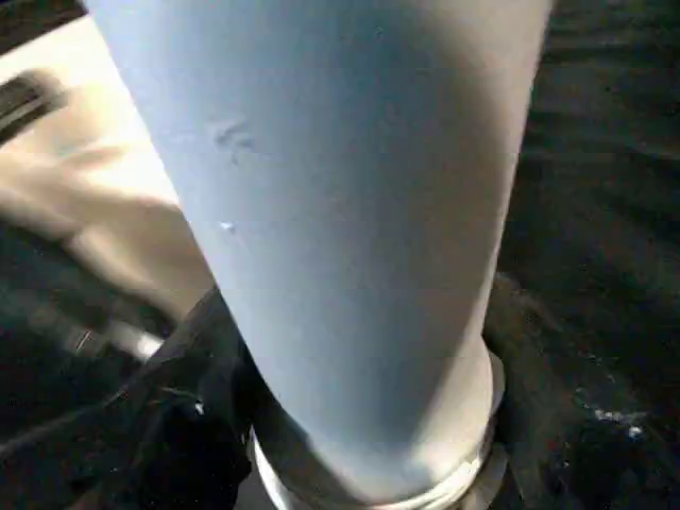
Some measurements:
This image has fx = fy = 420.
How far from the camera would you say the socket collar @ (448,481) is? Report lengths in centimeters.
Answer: about 8.1 centimeters
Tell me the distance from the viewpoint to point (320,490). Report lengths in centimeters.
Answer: about 8.1 centimeters
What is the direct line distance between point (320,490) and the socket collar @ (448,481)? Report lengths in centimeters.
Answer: about 2.5 centimeters
